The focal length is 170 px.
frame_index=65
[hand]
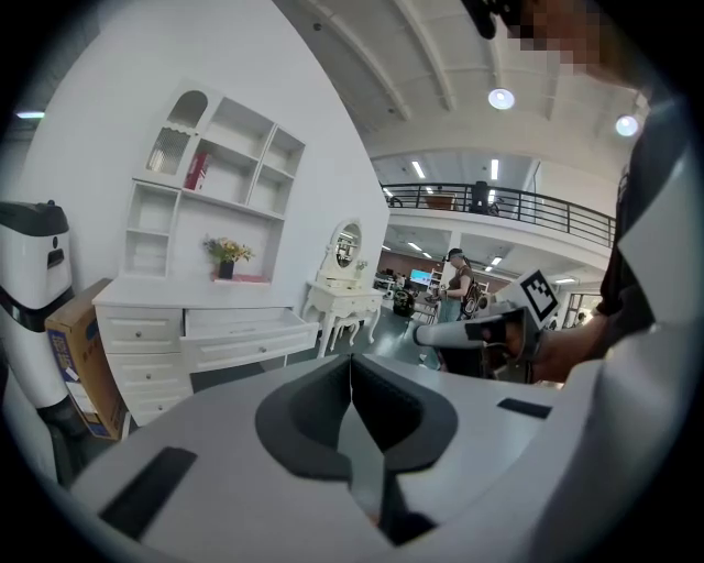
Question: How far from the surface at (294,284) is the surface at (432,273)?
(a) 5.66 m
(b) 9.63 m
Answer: (a) 5.66 m

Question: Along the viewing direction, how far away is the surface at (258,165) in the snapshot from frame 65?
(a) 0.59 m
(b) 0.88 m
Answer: (b) 0.88 m

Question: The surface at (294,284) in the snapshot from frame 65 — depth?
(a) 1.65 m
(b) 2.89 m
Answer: (a) 1.65 m

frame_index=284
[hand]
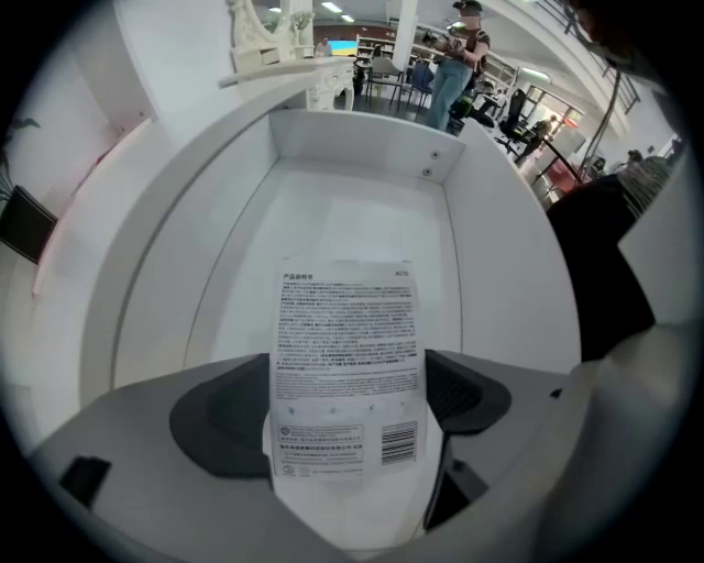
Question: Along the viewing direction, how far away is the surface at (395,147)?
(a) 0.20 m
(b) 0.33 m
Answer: (a) 0.20 m

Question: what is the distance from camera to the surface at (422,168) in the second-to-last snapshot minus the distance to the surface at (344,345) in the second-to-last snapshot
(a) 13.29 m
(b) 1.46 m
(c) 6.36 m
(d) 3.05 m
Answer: (d) 3.05 m

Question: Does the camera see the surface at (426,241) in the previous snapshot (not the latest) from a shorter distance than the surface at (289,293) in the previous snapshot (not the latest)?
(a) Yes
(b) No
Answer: (b) No

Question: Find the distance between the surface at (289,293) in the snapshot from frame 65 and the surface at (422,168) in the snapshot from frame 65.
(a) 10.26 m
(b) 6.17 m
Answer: (b) 6.17 m

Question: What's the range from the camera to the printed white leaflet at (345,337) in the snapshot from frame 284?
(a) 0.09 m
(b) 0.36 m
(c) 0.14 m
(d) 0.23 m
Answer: (a) 0.09 m

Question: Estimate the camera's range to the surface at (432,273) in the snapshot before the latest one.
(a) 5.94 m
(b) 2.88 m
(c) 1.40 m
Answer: (a) 5.94 m

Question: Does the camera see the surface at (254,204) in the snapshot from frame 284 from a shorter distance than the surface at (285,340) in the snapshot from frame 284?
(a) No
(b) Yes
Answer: (a) No

